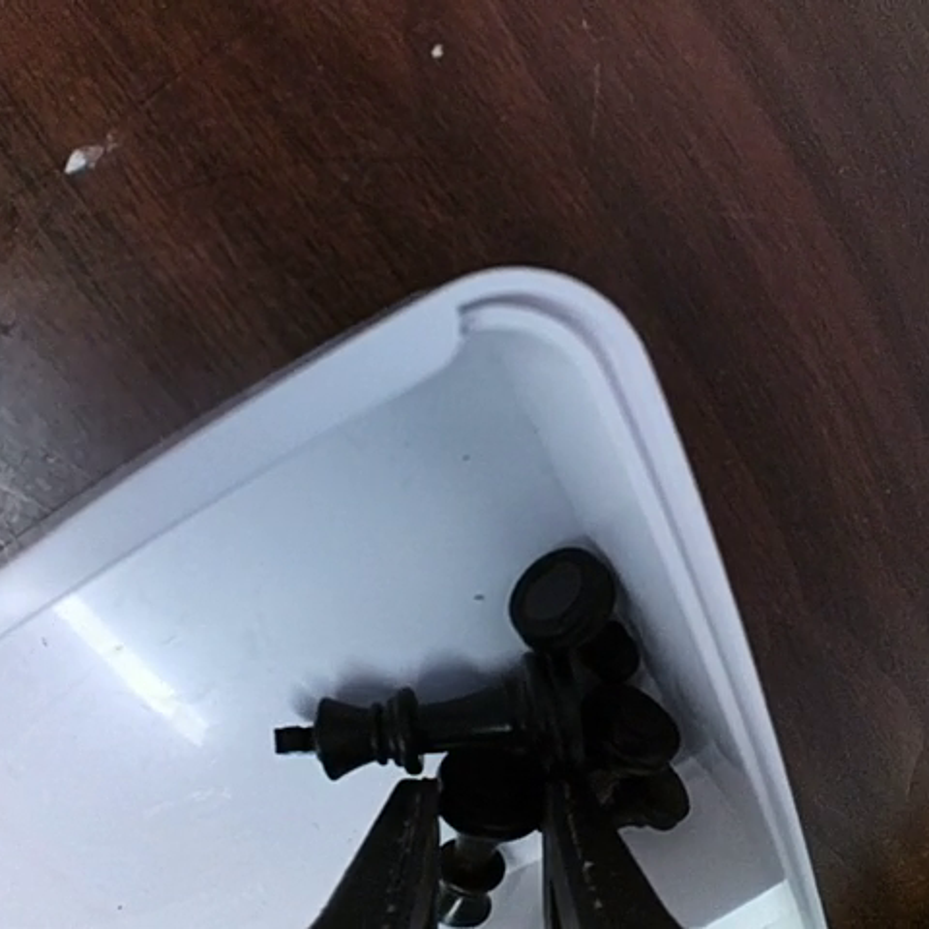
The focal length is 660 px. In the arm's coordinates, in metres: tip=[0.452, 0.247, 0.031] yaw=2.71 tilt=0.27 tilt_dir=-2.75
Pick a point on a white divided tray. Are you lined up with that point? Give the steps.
White divided tray: at (66, 765)
Where the gripper would land: (493, 811)
Offset right in the image ≈ -0.075 m
Offset up in the image ≈ 0.003 m
Image right, in the arm's axes = (cos(yaw), sin(yaw)) = (cos(2.71), sin(2.71)) = (-0.908, 0.418)
Image up, in the arm's axes = (-sin(yaw), cos(yaw)) = (-0.418, -0.908)
Move = offset right · image right + offset up · image up = -0.075 · (-0.908, 0.418) + 0.003 · (-0.418, -0.908) = (0.067, -0.034) m
Goal = tip + move = (0.452, 0.247) + (0.067, -0.034) = (0.519, 0.213) m
Distance to move = √(0.067² + (-0.034)²) = 0.075 m
Lined up (within 0.02 m)? 0.075 ≥ 0.02, so no
